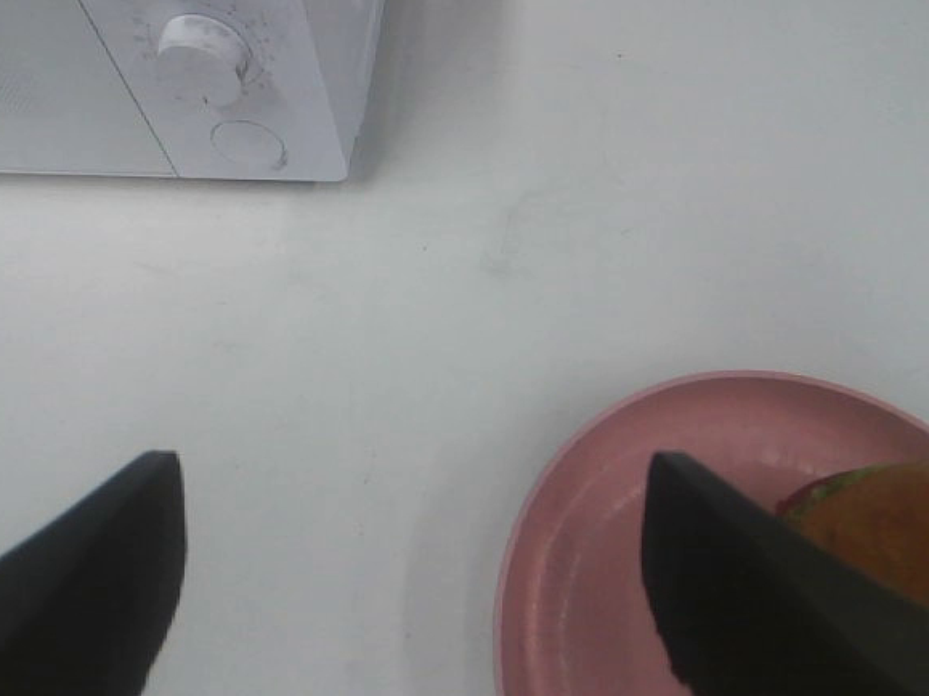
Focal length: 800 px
Query: Need to know: does aligning with the burger @ (875, 512) require a leftward move of the jaws?
Result: no
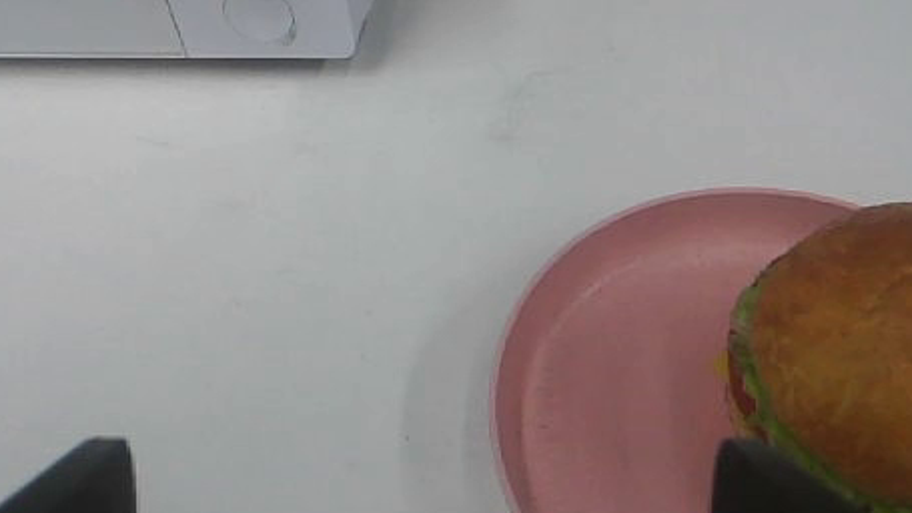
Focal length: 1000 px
Query: Need to know: does aligning with the pink plate @ (596, 409) require a leftward move of the jaws?
Result: no
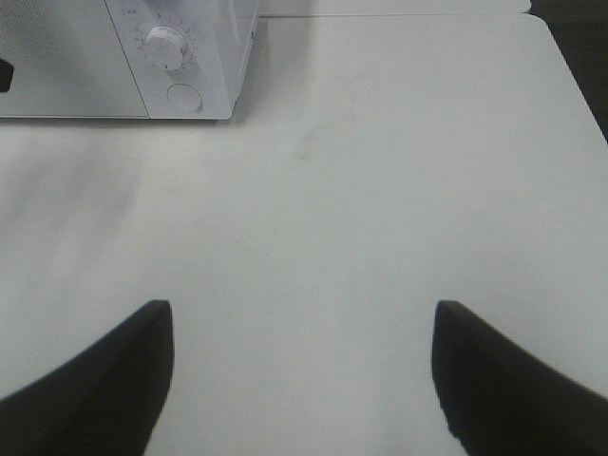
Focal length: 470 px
Query: Need to know: does aligning with the microwave @ (96, 58) require a leftward move of the jaws?
Result: yes
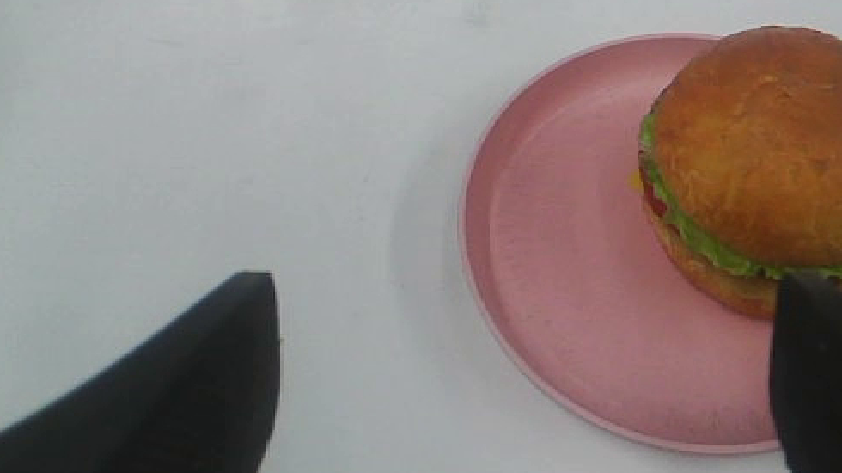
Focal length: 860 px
Query: Need to know: does aligning with the pink plate @ (562, 246) require a leftward move of the jaws?
Result: no
